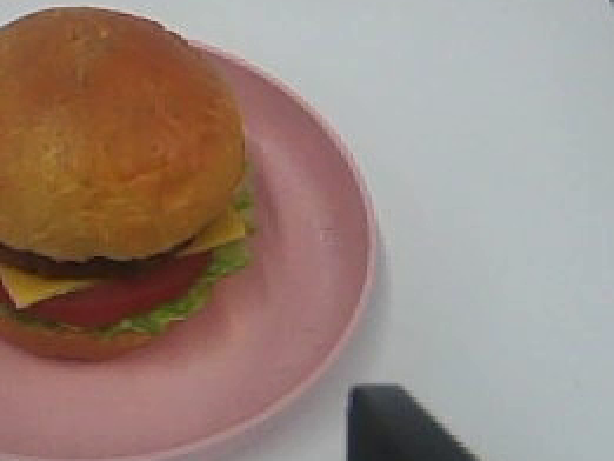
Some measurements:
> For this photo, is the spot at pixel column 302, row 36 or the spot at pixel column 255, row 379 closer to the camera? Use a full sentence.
Comparing how far the spot at pixel column 302, row 36 and the spot at pixel column 255, row 379 are from the camera, the nearer is the spot at pixel column 255, row 379.
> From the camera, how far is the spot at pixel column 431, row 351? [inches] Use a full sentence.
Along the camera's viewing axis, the spot at pixel column 431, row 351 is 17.8 inches out.
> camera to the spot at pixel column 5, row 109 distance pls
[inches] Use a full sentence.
In this image, the depth of the spot at pixel column 5, row 109 is roughly 14.3 inches.
